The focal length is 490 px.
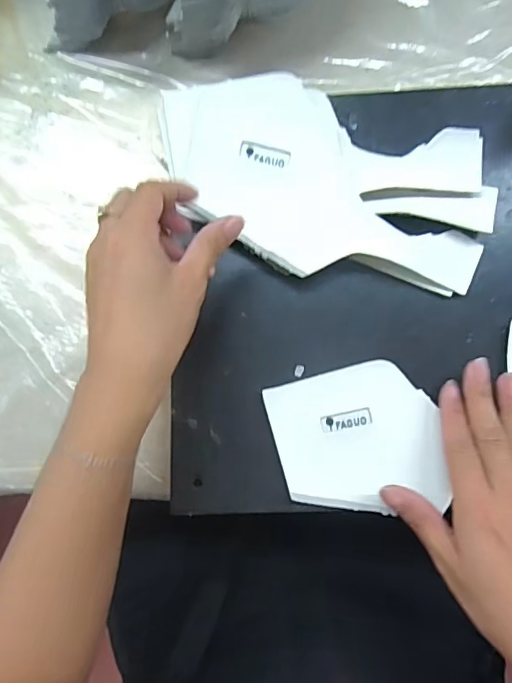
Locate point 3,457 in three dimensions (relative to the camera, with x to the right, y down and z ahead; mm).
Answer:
(-191, 88, 376)

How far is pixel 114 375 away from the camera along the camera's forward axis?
0.261 meters

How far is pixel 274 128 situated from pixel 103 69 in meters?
0.168

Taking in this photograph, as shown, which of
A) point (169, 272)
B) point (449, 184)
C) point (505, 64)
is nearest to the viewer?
point (169, 272)

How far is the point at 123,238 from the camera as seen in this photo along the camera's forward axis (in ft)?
0.864

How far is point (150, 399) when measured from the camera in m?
0.271

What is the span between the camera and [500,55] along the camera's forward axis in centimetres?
37.5

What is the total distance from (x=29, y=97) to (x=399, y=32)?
0.301 m

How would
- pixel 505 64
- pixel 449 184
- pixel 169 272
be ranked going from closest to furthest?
pixel 169 272, pixel 449 184, pixel 505 64

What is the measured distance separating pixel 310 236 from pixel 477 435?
167 mm

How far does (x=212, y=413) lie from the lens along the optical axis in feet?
1.141

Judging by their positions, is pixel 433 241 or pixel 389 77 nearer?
pixel 433 241

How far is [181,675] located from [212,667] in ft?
0.074

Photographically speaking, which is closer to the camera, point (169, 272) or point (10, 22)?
point (169, 272)

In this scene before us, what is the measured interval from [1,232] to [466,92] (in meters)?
0.369

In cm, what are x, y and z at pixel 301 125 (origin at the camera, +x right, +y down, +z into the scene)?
(3.1, -14.7, 33.4)

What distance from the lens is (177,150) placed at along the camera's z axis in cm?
34.1

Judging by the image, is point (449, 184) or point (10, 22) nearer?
point (449, 184)

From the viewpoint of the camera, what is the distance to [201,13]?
1.177ft

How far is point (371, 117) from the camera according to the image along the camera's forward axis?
0.359 m

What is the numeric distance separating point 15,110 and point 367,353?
13.37 inches

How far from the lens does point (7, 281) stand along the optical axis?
1.270 feet

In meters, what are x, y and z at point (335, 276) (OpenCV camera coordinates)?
(0.056, -0.046, 0.347)
